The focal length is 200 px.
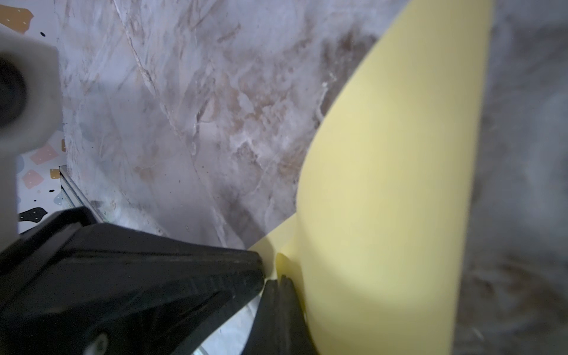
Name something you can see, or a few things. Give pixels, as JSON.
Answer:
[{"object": "curled paper", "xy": [384, 184]}]

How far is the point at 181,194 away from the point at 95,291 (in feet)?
0.284

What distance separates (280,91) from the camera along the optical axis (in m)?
0.090

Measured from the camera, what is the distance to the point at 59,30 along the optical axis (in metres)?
0.326

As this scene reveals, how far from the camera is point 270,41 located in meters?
0.091

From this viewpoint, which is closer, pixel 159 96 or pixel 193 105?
pixel 193 105

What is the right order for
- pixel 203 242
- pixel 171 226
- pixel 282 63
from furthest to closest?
pixel 171 226
pixel 203 242
pixel 282 63

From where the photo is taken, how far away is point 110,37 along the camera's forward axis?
201mm

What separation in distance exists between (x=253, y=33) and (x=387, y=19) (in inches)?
2.34

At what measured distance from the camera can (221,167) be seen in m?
0.119

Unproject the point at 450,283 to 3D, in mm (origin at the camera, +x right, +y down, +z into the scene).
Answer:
(52, 31, 61)

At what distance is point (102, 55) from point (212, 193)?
22.6 cm

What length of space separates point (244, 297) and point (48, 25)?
0.592 meters

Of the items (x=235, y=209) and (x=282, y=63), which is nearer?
(x=282, y=63)

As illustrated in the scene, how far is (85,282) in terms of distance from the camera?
6.7cm

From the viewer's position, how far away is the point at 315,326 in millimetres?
88

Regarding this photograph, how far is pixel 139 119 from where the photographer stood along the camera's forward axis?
0.177 metres

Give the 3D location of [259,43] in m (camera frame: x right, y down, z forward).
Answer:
(-0.010, -0.059, 0.094)
